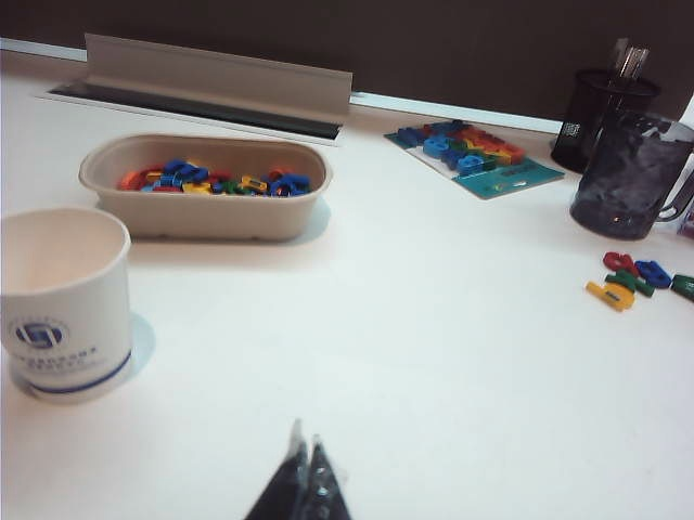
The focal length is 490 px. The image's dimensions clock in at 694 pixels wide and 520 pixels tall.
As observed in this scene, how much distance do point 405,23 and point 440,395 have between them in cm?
50.2

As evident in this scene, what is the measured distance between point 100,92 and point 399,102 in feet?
1.293

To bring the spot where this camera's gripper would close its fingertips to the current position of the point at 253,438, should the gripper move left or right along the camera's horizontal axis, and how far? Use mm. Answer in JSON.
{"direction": "left", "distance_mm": 42}

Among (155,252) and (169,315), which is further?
(155,252)

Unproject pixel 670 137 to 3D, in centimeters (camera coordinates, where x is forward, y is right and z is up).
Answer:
(41.9, 26.9, 10.3)

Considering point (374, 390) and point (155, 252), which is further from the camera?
point (155, 252)

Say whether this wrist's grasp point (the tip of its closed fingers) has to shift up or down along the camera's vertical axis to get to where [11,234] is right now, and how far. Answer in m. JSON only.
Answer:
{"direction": "up", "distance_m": 0.049}

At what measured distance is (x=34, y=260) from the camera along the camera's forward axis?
10.33 inches

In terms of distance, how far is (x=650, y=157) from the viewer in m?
0.412

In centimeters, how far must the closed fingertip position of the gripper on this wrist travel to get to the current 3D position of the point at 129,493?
17.3

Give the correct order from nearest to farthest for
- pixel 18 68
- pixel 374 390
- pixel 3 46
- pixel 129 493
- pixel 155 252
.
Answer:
pixel 129 493, pixel 374 390, pixel 155 252, pixel 18 68, pixel 3 46

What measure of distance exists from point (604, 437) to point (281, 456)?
0.587ft

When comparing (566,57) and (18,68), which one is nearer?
(566,57)

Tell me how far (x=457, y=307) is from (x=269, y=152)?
0.722 feet

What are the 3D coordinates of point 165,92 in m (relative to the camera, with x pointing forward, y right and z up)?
(0.666, -0.252, 0.223)

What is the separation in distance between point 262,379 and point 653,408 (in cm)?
23.3

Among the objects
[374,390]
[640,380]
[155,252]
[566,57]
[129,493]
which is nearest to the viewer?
[129,493]

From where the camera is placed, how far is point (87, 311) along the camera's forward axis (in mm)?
225

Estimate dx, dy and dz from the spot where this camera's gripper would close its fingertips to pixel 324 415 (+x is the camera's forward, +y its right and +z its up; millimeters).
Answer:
(174, -7, -49)

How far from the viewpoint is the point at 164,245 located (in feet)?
1.255

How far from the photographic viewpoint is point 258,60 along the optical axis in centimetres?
63.9

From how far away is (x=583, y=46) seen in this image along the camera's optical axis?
59.9cm

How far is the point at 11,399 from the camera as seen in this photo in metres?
0.258

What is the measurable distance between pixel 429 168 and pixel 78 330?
406mm

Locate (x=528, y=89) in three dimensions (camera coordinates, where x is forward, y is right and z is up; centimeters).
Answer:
(64.1, 22.7, 21.9)

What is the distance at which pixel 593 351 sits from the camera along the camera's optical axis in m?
0.333

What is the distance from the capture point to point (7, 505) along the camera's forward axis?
21.4 centimetres
